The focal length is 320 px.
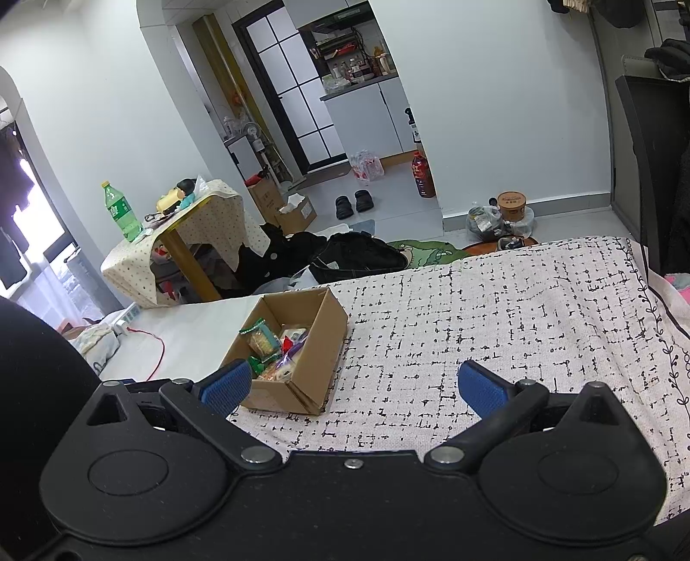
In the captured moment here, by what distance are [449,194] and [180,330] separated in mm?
1325

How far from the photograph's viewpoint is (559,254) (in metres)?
0.492

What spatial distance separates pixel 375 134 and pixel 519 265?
231.7 centimetres

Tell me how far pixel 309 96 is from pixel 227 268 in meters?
2.110

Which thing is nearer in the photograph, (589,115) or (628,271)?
(628,271)

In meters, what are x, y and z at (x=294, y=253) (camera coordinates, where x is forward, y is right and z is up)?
(1.697, -0.314, 0.163)

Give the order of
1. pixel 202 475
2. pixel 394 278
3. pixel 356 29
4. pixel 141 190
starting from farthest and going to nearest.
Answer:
1. pixel 356 29
2. pixel 141 190
3. pixel 394 278
4. pixel 202 475

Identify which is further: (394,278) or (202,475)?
(394,278)

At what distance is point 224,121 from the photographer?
8.886 ft

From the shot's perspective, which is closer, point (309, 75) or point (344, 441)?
point (344, 441)

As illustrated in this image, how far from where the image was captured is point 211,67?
8.471 ft

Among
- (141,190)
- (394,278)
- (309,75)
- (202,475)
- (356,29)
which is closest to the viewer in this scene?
(202,475)

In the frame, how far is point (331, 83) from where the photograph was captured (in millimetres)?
2398

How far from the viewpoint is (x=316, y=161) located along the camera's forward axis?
331.1cm

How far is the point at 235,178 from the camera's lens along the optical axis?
1848 mm

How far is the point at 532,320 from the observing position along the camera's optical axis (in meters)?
0.434

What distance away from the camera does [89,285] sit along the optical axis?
1863 millimetres

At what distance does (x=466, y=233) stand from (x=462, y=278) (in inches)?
40.39

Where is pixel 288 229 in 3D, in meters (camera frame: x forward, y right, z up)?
(2.134, -0.440, 0.371)

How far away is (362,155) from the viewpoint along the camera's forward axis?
2460 millimetres

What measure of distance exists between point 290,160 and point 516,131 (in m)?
2.619

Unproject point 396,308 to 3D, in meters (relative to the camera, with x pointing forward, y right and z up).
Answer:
(0.595, 0.079, -0.044)

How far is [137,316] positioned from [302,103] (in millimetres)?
2708
